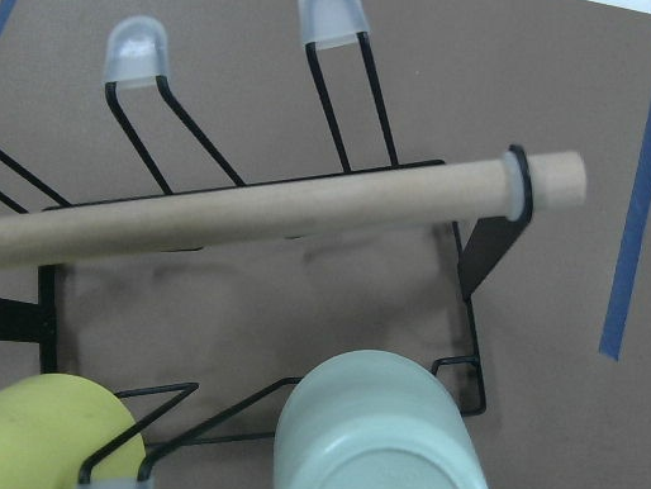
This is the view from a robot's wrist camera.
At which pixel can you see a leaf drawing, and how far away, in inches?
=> I can't tell, because I don't see any leaf drawing.
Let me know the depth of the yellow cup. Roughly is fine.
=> 7 inches
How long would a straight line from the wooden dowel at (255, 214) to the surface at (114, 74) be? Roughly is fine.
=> 3 inches
